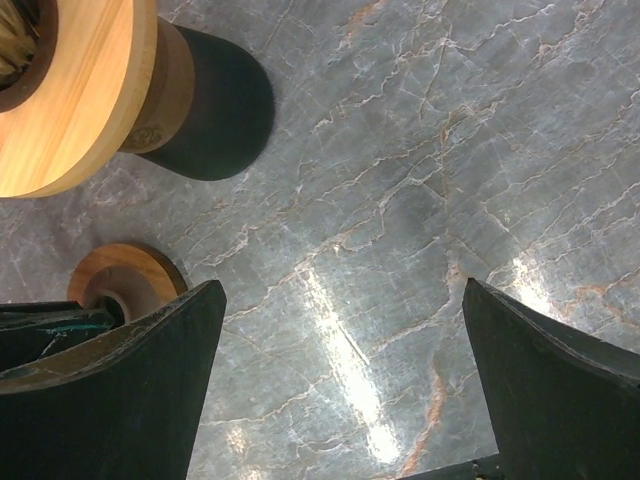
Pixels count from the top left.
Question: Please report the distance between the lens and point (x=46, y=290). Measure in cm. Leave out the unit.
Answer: 35

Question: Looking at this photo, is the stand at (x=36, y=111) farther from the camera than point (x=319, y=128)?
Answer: nope

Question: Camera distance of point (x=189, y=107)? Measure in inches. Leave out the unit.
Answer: 8

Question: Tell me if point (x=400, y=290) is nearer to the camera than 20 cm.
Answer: nope

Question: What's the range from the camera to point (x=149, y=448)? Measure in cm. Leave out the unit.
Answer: 10

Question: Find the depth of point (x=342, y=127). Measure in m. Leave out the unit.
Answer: 0.27

